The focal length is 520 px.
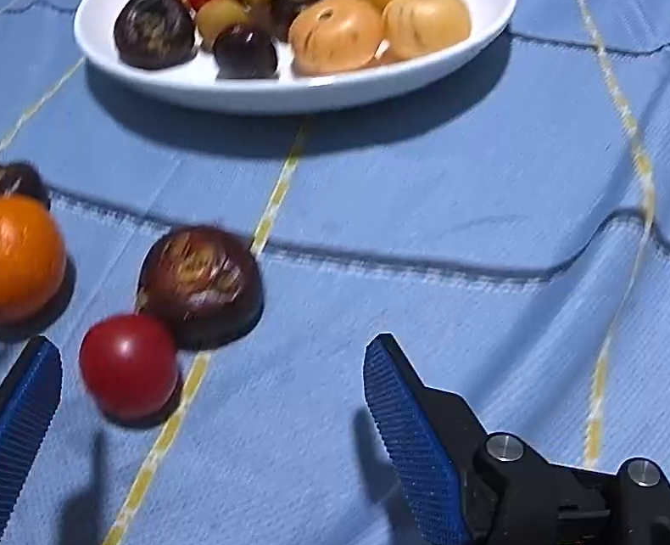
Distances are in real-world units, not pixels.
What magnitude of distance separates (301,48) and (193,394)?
15.5 cm

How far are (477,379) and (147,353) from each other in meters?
0.100

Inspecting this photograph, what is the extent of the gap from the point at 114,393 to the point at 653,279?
7.46 inches

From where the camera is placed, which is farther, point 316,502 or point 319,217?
point 319,217

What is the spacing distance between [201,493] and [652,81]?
29.2cm

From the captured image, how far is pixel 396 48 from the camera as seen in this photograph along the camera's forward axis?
0.220 meters

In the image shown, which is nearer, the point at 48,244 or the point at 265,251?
the point at 48,244

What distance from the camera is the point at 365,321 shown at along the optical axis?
0.174 meters

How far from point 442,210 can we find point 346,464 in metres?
0.102

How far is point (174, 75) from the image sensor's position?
0.807 ft

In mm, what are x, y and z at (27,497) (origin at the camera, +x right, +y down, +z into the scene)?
(-92, 76, 135)

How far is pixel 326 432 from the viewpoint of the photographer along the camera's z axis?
0.152 metres

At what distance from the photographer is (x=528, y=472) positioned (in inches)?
3.13

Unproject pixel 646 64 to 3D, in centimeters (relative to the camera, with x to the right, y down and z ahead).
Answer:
(19.2, -11.1, 25.1)

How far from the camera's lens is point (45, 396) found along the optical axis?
0.099 metres

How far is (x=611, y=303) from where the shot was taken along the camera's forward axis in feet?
0.518

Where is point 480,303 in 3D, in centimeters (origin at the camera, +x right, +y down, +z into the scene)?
(5.0, 1.1, 17.6)

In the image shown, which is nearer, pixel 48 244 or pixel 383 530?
pixel 383 530

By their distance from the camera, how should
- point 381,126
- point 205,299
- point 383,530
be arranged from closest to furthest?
point 383,530, point 205,299, point 381,126

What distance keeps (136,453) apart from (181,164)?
127 mm

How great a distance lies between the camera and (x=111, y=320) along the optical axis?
0.475 feet

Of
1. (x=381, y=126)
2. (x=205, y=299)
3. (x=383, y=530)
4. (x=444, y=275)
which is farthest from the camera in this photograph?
(x=381, y=126)

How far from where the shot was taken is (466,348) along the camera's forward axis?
166 mm
